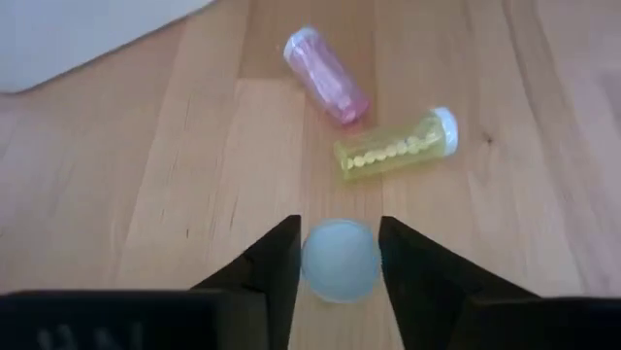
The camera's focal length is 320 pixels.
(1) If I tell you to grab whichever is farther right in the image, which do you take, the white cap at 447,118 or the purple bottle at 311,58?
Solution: The white cap.
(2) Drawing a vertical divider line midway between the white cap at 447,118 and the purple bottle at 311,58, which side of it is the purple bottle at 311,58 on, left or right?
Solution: Left.
